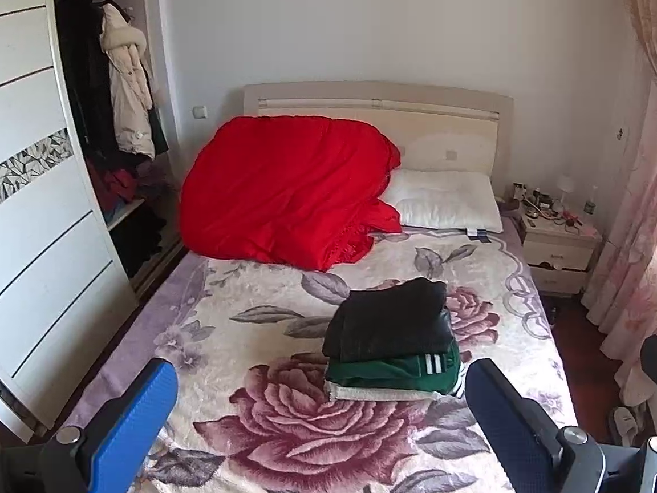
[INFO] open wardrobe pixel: (110, 126)
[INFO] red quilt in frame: Yes.
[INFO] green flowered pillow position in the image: Green flowered pillow not visible.
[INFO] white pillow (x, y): (447, 207)
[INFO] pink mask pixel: Not in this picture.
